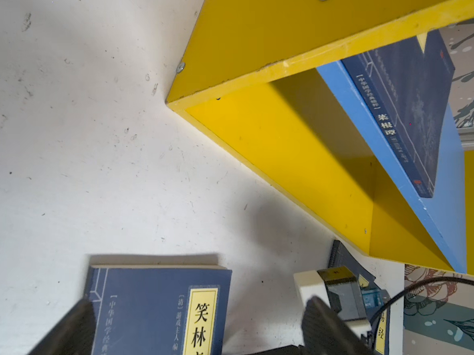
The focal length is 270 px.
1. Which side, right or left, should the arm veer to avoid clipping the blue board @ (x=441, y=212)?
Left.
2. Is a right pan the correct fix for the navy book @ (x=158, y=305) being off-centre?
No.
